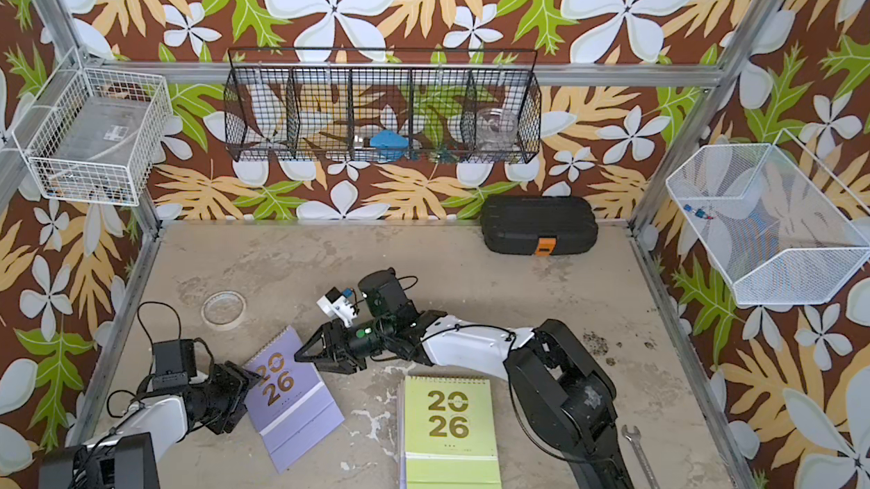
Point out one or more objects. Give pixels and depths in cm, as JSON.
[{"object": "white wire basket", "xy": [94, 137], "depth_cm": 86.7}, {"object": "clear round lid", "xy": [224, 309], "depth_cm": 107.5}, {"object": "white mesh basket", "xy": [782, 229], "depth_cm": 82.9}, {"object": "black wire basket", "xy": [316, 105], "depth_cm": 101.4}, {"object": "blue object in basket", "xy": [387, 144], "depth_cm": 95.9}, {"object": "black hard case", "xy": [526, 225], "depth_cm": 116.9}]
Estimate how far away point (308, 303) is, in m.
1.09
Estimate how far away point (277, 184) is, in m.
1.19
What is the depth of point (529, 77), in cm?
93.2
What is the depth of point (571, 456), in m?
0.59
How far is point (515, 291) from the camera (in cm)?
111.2
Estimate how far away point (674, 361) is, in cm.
100.4
